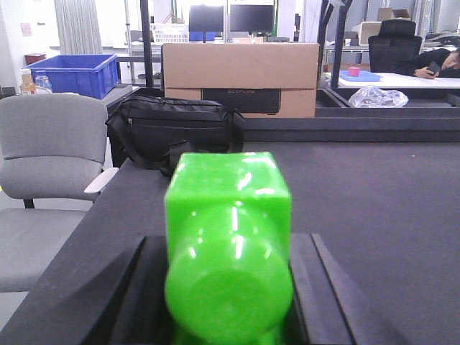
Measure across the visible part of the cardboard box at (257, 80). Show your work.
Real size ≈ 43.9 cm
Edges: (164, 80), (315, 80)
Size in pixels = 315 - 164 = 151 px
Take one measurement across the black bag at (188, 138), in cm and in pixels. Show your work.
Real size ≈ 32.8 cm
Edges: (114, 131), (242, 143)
Size in pixels = √((242 - 114)² + (143 - 131)²) = 129 px
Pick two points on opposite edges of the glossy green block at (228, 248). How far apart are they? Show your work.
Real size ≈ 2.8 cm
Edges: (168, 249), (288, 248)
Size in pixels = √((288 - 168)² + (249 - 248)²) = 120 px
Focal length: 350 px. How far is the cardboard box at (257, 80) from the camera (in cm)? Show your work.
Depth = focal length × real size / size in pixels = 350 × 43.9 / 151 = 101.8 cm
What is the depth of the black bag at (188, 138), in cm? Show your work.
Depth = focal length × real size / size in pixels = 350 × 32.8 / 129 = 89.0 cm
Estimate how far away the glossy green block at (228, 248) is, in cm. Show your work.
Depth = focal length × real size / size in pixels = 350 × 2.8 / 120 = 8.2 cm
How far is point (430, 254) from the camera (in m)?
0.568
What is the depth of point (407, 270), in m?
0.534
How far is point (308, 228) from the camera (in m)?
0.635
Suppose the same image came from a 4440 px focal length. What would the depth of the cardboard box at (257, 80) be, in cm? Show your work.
Depth = focal length × real size / size in pixels = 4440 × 43.9 / 151 = 1290.8 cm
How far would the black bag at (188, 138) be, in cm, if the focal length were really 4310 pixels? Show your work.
Depth = focal length × real size / size in pixels = 4310 × 32.8 / 129 = 1095.9 cm
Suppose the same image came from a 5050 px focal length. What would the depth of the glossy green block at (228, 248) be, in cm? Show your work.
Depth = focal length × real size / size in pixels = 5050 × 2.8 / 120 = 117.8 cm
